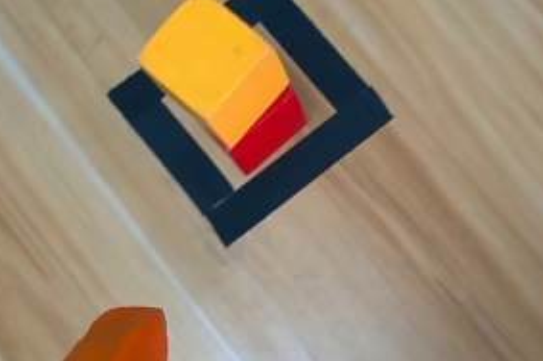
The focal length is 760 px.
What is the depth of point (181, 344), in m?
0.36
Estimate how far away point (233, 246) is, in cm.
36.1
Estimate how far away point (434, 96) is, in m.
0.36
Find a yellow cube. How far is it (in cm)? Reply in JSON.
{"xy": [208, 58], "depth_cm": 29.0}
